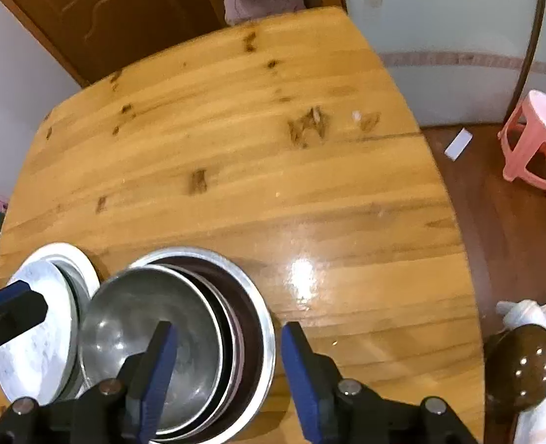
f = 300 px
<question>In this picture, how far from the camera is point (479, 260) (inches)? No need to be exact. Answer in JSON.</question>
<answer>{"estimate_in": 33}</answer>
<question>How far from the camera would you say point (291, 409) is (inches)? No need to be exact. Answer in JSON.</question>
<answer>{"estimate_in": 8}</answer>
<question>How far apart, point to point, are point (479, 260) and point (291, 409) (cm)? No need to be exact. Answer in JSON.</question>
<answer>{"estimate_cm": 93}</answer>
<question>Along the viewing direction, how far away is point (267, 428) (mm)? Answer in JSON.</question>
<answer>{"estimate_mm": 190}</answer>
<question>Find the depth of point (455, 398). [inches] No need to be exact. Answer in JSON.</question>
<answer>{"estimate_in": 7}</answer>
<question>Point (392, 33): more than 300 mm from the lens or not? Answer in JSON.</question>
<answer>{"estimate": true}</answer>
